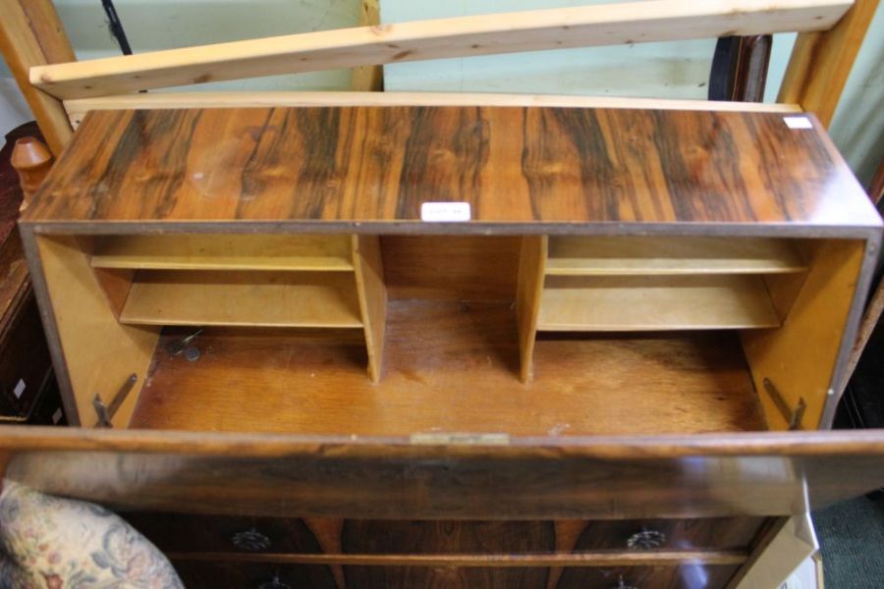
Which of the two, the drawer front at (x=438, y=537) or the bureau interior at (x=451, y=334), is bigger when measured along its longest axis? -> bureau interior
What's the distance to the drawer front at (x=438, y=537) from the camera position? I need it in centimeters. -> 93.1
